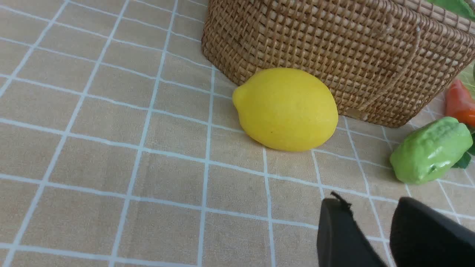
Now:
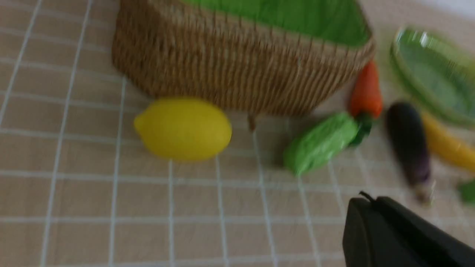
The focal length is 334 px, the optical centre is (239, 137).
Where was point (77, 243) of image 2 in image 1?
[163, 229]
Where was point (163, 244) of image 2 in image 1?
[263, 247]
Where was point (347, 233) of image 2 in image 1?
on the gripper
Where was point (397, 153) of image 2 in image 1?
out of view
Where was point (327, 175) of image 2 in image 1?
[441, 196]
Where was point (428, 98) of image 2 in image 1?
out of view
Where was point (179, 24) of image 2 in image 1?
out of view
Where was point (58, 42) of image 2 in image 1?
[149, 26]
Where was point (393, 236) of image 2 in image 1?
on the gripper
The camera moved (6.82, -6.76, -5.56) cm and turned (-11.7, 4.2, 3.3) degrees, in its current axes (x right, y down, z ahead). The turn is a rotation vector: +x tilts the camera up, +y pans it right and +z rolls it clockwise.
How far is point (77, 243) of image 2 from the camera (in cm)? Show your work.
Same point in image 1: (163, 229)
Lens distortion: small
Corrected for the turn = (163, 229) rotated by (11.7, -4.2, -3.3) degrees = (143, 164)
Shift in y = 164 - 243 = -79 px
Pixels from centre = 164 - 137 = 27 px
Depth = (focal length * move down - pixels from centre * move ahead) / shift = (334 * (-6.76) - 27 * (-5.56)) / (-79) = (-2257.84 - (-150.12)) / (-79) = -2107.72 / (-79) = 26.7 cm
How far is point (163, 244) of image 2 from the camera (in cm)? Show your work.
Same point in image 1: (263, 247)
Lens distortion: small
Corrected for the turn = (263, 247) rotated by (11.7, -4.2, -3.3) degrees = (242, 174)
Shift in x = 242 - 163 = 79 px
Pixels from centre = 242 - 239 = 3 px
Depth = (focal length * move right - pixels from centre * move ahead) / shift = (334 * 6.82 - 3 * (-5.56)) / 79 = (2277.88 - (-16.68)) / 79 = 2294.56 / 79 = 29.0 cm
